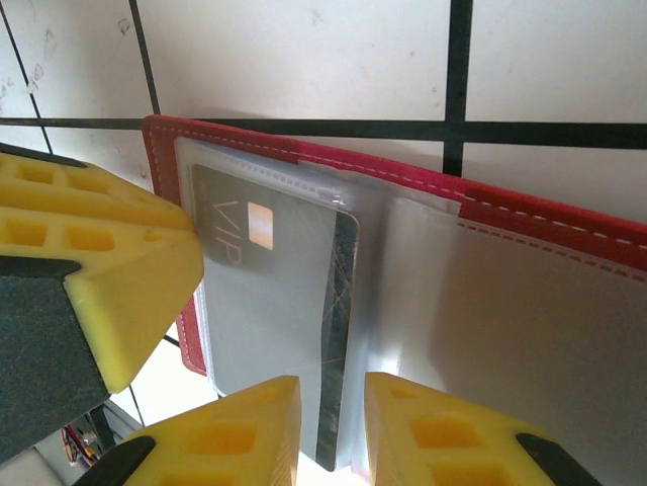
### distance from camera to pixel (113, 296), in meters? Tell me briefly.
Measured from the camera, pixel (113, 296) is 0.082 meters away.

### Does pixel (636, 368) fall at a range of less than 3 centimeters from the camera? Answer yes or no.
no

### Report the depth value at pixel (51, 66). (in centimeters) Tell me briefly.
The camera sees pixel (51, 66) at a depth of 16.3 centimeters.

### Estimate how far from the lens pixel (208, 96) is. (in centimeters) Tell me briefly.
The estimated depth of pixel (208, 96) from the camera is 11.4 centimeters.

